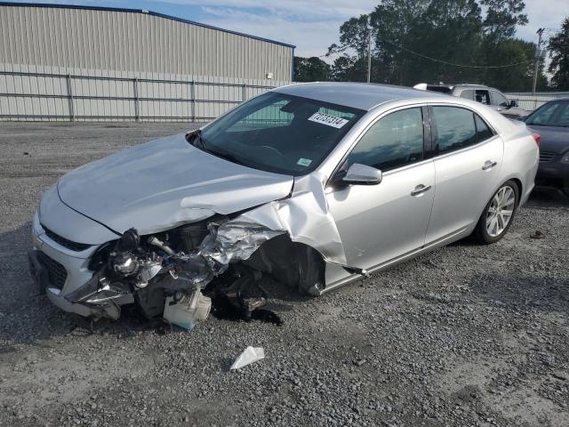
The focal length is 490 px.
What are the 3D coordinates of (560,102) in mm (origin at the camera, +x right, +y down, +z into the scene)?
(4837, -1939, 8586)

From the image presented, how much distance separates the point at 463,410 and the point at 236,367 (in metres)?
1.34

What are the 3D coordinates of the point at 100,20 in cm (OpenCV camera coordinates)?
(-873, -915, 2330)

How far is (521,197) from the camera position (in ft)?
18.1

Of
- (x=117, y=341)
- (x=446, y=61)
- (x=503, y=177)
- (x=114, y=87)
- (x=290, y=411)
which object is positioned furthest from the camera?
(x=446, y=61)

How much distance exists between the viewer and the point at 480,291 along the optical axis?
428cm

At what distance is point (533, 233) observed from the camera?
595cm

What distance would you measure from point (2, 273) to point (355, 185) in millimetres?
2998

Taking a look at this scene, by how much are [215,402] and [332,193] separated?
5.32 feet

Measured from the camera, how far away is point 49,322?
11.1 feet

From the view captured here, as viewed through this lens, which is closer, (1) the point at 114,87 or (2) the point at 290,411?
(2) the point at 290,411

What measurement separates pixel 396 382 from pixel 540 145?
596 cm

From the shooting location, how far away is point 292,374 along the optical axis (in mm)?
2980

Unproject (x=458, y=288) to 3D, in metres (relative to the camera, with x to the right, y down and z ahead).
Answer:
(1.53, 0.66, 4.31)

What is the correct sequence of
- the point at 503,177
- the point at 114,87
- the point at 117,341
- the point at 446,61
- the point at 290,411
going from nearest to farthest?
the point at 290,411 < the point at 117,341 < the point at 503,177 < the point at 114,87 < the point at 446,61

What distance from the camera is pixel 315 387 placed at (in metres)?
2.87

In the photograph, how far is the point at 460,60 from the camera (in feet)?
233

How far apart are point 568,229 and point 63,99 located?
777 inches

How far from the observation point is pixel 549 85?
67562 mm

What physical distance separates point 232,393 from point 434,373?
1.27 metres

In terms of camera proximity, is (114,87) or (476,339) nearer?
(476,339)

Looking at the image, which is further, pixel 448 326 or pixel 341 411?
pixel 448 326

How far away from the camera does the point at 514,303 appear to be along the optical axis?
4.07 m
